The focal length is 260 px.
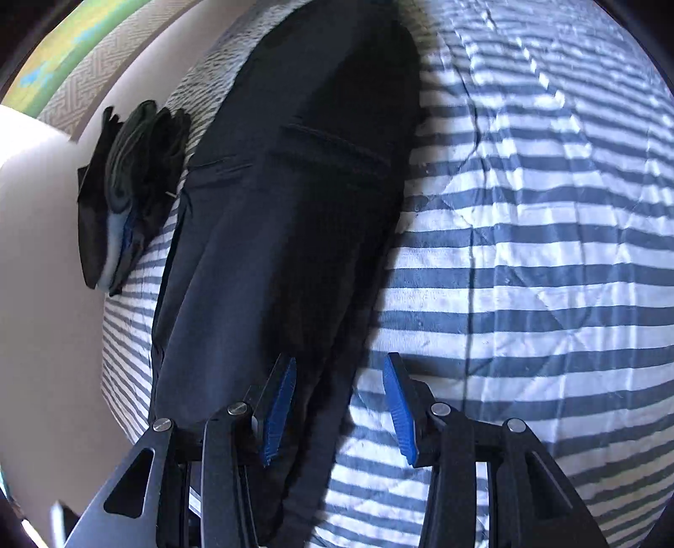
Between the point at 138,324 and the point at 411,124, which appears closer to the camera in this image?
the point at 411,124

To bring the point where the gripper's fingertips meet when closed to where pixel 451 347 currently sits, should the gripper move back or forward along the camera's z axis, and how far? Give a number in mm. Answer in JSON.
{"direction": "back", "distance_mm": 27}

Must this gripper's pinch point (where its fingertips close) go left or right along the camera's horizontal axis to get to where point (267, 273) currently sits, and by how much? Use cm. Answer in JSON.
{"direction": "left", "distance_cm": 3.2}

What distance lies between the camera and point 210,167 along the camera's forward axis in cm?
18.7

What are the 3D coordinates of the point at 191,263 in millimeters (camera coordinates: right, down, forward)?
(-111, -20, 178)

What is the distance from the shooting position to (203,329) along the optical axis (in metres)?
0.134

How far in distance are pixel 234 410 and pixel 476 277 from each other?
0.351 feet

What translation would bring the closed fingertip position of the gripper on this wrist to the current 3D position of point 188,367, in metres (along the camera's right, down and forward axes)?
(-0.093, 0.012, 0.008)

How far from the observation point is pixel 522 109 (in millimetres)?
93

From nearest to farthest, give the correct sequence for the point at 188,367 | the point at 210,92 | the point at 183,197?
the point at 188,367 < the point at 183,197 < the point at 210,92

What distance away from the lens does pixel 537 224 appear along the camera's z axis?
0.088 m

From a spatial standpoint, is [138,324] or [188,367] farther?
[138,324]

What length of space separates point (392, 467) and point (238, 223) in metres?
0.148

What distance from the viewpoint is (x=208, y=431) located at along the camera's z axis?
2.44 inches

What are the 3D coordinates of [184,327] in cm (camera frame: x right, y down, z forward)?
(-9.3, 2.4, 14.0)

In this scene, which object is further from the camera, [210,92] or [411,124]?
[210,92]

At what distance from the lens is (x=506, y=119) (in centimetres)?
9.7

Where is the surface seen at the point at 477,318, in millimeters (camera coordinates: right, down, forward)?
(59, 13, 98)

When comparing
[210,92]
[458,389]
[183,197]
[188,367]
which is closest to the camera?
[458,389]

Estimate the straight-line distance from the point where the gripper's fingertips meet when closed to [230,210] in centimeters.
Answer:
9.9

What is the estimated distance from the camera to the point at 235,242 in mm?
126

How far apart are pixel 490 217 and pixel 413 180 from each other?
43mm

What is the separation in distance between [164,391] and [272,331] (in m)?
0.110

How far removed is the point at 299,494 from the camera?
4.82 inches

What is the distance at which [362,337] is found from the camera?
0.122 metres

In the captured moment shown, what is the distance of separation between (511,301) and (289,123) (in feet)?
0.423

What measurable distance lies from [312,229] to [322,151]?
38 millimetres
